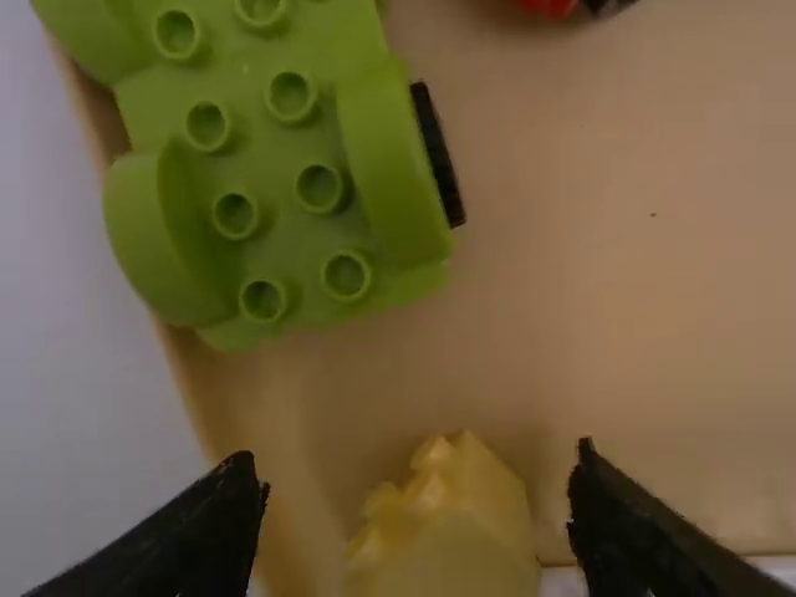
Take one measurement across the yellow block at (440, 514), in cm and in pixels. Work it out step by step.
Real size ≈ 3.6 cm
Edge pixels: (362, 514), (529, 514)
Size in pixels = 529 - 362 = 167 px
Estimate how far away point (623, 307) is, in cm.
10.3
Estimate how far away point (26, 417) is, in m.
0.131
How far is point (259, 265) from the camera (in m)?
0.094
